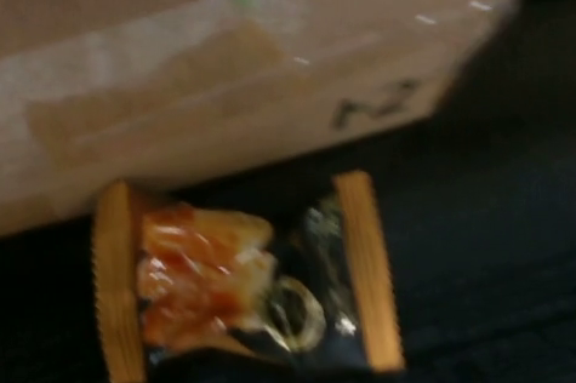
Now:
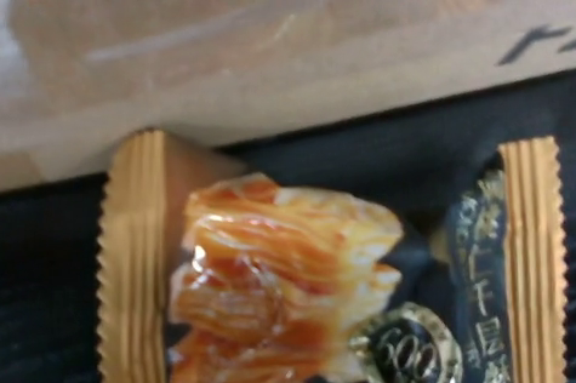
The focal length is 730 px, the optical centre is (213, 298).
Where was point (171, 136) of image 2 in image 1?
[130, 184]
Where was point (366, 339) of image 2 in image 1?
[262, 301]
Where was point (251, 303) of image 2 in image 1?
[187, 281]
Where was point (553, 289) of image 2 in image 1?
[376, 261]
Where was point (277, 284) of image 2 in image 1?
[201, 268]
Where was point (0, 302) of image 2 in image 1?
[31, 301]
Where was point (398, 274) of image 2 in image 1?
[275, 258]
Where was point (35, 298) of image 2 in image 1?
[54, 297]
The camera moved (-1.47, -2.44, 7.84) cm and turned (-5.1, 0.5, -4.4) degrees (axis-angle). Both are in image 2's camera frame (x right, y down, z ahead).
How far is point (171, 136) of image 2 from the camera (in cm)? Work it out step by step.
Same point in image 1: (130, 184)
Lens distortion: small
Without the rotation = (130, 184) rotated by (5.1, -0.5, 4.4) degrees = (134, 110)
Shift in x = 134 - 171 = -37 px
Pixels from centre = 134 - 213 = -79 px
Depth = (focal length × move right - pixels from centre × move ahead) / shift = (730 × (-1.47) - (-79) × 7.84) / (-37) = (-1073.1 - (-619.36)) / (-37) = -453.74 / (-37) = 12.3 cm
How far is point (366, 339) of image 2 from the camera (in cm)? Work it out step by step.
Same point in image 1: (262, 301)
Lens distortion: small
Without the rotation = (262, 301) rotated by (5.1, -0.5, 4.4) degrees = (258, 239)
Shift in x = 258 - 366 = -108 px
Pixels from centre = 258 - 213 = 45 px
Depth = (focal length × move right - pixels from centre × move ahead) / shift = (730 × (-1.47) - 45 × 7.84) / (-108) = (-1073.1 - 352.8) / (-108) = -1425.9 / (-108) = 13.2 cm
